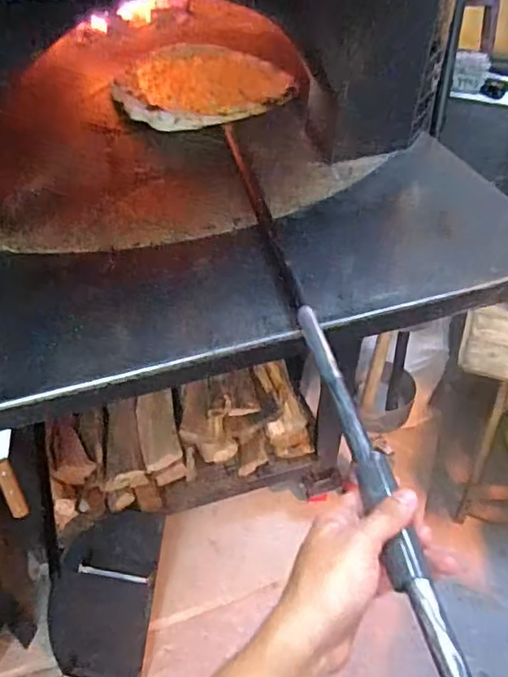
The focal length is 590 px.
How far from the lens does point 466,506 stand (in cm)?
168.6

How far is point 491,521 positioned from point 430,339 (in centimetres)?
53.3

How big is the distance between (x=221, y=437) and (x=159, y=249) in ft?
2.296

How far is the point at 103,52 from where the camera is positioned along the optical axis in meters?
1.100

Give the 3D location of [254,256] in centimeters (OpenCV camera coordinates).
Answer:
(-0.1, -9.5, 69.3)

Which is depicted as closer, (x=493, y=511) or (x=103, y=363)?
(x=103, y=363)

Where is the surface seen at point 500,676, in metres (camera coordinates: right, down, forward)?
(0.577, 0.796, 1.394)

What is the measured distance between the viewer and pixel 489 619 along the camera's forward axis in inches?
57.74

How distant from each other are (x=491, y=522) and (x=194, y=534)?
0.822 metres

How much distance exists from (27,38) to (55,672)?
1355 millimetres

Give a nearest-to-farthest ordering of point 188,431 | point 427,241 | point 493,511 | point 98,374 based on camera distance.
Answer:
point 98,374, point 427,241, point 188,431, point 493,511

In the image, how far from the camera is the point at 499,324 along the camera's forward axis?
137.1 centimetres

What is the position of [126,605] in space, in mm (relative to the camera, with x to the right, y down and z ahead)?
(-301, 627, 1368)

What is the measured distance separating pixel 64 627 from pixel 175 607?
28.4 centimetres

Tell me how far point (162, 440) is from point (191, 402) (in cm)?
11.4

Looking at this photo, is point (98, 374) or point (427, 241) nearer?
point (98, 374)

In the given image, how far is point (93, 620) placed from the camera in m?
1.347

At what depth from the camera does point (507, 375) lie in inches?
49.30

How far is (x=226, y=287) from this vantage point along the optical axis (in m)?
0.658

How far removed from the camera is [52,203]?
758 mm

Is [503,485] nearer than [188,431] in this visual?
No

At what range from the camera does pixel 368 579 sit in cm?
38.2

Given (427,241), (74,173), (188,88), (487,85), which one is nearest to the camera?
(427,241)
